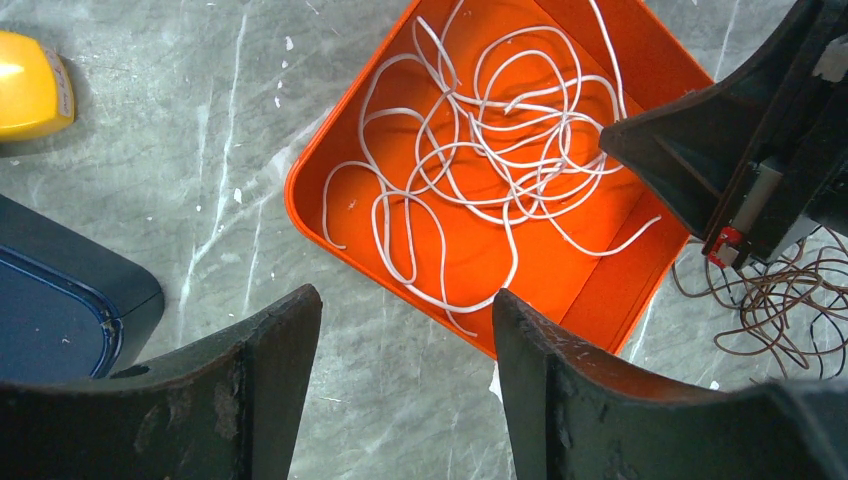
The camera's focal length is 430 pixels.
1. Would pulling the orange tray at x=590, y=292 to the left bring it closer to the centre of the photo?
Yes.
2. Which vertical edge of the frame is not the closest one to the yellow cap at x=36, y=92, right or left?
Right.
